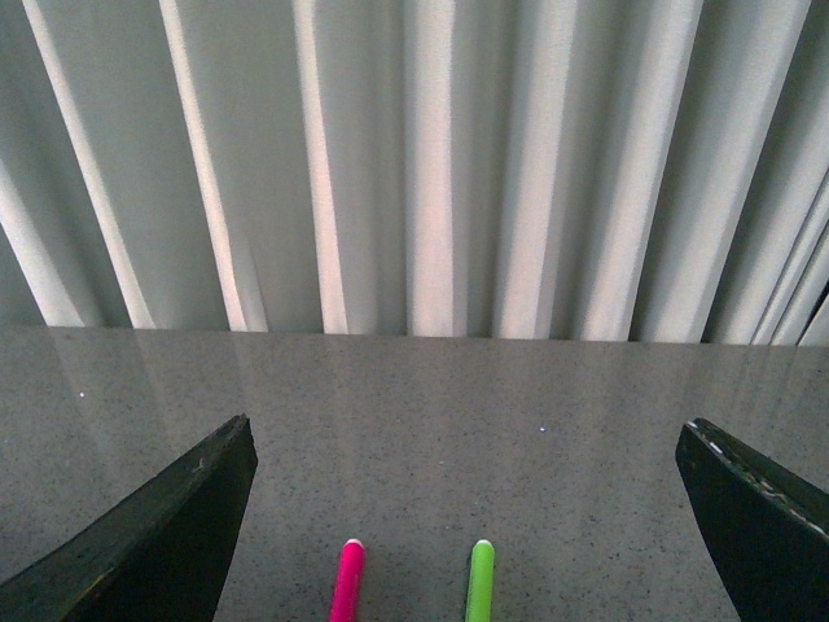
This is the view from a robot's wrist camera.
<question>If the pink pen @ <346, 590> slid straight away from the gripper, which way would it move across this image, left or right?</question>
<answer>Left.</answer>
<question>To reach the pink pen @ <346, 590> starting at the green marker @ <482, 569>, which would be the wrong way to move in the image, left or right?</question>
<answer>Right.</answer>
